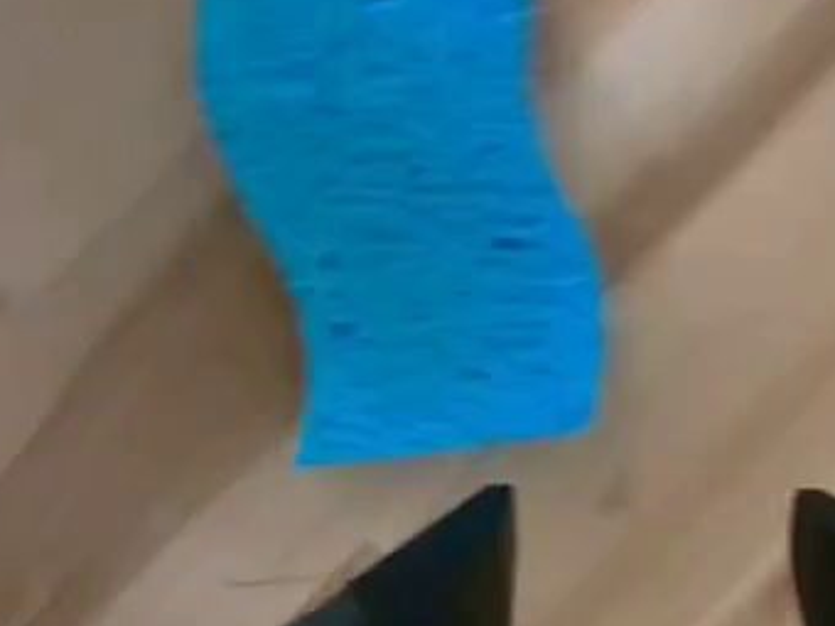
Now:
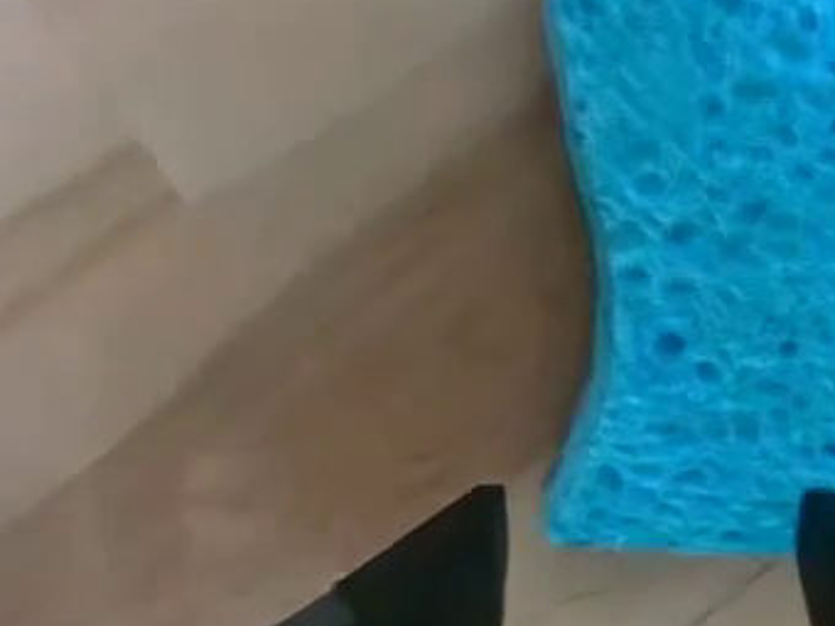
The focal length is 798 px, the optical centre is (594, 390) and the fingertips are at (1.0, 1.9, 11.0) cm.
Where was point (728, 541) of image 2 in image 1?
[414, 447]
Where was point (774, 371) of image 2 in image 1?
[418, 334]
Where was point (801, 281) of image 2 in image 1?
[420, 272]
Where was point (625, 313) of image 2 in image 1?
[309, 316]
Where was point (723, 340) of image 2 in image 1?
[376, 320]
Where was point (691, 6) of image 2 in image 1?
[301, 120]
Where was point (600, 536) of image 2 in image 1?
[328, 458]
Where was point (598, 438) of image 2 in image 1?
[314, 397]
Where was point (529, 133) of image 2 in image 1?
[227, 215]
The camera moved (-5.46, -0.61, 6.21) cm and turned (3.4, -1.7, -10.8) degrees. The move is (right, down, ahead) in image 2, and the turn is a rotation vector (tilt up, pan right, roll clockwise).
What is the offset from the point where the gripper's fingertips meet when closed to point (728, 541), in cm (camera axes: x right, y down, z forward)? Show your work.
Same point in image 1: (414, 447)
Lens distortion: small
Corrected for the turn = (414, 447) rotated by (-3.4, 1.7, 10.8) degrees = (426, 461)
Shift in x = 426 - 728 = -302 px
Pixels from centre = 426 - 594 = -168 px
Depth = (focal length * move right - pixels from centre * move ahead) / shift = (798 * (-5.46) - (-168) * 6.21) / (-302) = (-4357.08 - (-1043.28)) / (-302) = -3313.8 / (-302) = 11.0 cm
Right of the camera = (x - centre x) * depth / focal length = (728 - 594) * 11.0 / 798 = 1.8 cm
Down from the camera = (y - centre y) * depth / focal length = (541 - 390) * 11.0 / 798 = 2.1 cm
Offset = (right, down, depth) - fingertips = (1.8, 2.1, 11.0) - (1.0, 1.9, 11.0) = (0.8, 0.2, 0.0) cm
Is that point where the fingertips would close? yes
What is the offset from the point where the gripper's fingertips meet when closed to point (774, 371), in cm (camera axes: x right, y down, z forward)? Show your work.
Same point in image 1: (418, 334)
Lens distortion: small
Corrected for the turn = (418, 334) rotated by (-3.4, 1.7, 10.8) degrees = (452, 352)
Shift in x = 452 - 774 = -322 px
Pixels from centre = 452 - 594 = -142 px
Depth = (focal length * move right - pixels from centre * move ahead) / shift = (798 * (-5.46) - (-142) * 6.21) / (-322) = (-4357.08 - (-881.82)) / (-322) = -3475.26 / (-322) = 10.8 cm
Right of the camera = (x - centre x) * depth / focal length = (774 - 594) * 10.8 / 798 = 2.4 cm
Down from the camera = (y - centre y) * depth / focal length = (371 - 390) * 10.8 / 798 = -0.3 cm
Offset = (right, down, depth) - fingertips = (2.4, -0.3, 10.8) - (1.0, 1.9, 11.0) = (1.4, -2.2, -0.2) cm
Is that point where the fingertips would close? no
